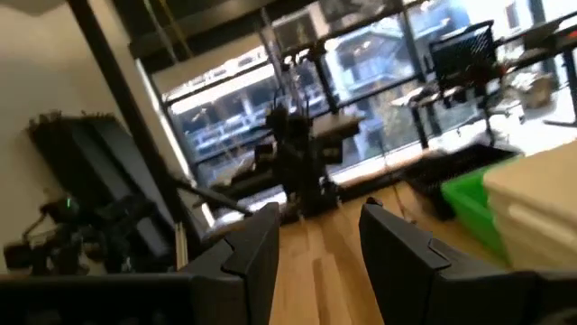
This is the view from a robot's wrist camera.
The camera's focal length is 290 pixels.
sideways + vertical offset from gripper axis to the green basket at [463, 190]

Right 8.5 inches and down 4.5 inches.

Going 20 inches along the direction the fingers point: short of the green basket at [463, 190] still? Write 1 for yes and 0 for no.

0

